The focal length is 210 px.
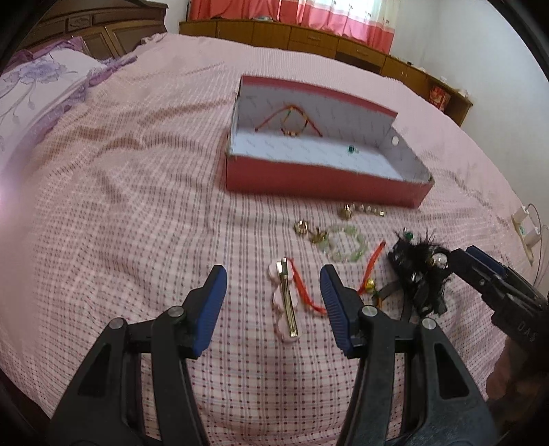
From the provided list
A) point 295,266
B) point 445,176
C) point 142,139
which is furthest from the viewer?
point 445,176

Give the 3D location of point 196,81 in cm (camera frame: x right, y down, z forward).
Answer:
(-19.2, -35.6, 43.7)

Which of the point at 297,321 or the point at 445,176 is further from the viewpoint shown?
the point at 445,176

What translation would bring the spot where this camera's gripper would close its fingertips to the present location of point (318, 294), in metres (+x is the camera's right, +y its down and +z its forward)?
(0.038, 0.023, 0.023)

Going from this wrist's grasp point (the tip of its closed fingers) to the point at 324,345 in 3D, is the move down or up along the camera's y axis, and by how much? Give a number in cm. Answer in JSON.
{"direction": "down", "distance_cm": 5.5}

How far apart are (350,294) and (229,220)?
0.128 meters

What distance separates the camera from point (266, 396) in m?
0.100

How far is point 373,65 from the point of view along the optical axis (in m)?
1.676

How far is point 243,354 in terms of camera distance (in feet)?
0.390

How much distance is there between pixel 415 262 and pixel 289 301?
0.113 meters

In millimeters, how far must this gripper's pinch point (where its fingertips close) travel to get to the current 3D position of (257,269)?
33

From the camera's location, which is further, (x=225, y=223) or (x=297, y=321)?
(x=225, y=223)

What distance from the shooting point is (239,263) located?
162 millimetres

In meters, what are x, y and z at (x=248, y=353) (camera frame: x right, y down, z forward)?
(-0.015, 0.089, 0.120)

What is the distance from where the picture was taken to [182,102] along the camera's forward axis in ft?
1.083

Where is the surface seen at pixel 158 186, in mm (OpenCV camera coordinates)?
(-114, -34, 192)

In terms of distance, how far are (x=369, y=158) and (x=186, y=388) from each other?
14.13 inches

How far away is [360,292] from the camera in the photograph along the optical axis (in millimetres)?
155

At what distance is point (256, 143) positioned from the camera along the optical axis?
28.0cm

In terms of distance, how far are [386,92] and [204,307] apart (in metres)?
1.041

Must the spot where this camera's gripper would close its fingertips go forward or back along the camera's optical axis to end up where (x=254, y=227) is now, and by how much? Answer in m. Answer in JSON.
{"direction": "forward", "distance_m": 0.054}

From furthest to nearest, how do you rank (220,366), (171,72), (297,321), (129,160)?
(171,72), (129,160), (297,321), (220,366)

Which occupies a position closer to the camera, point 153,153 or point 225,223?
point 225,223

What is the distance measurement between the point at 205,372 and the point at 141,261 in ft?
0.311

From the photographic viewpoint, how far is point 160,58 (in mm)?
533

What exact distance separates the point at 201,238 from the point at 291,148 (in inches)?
7.27

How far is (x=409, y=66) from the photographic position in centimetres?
149.0
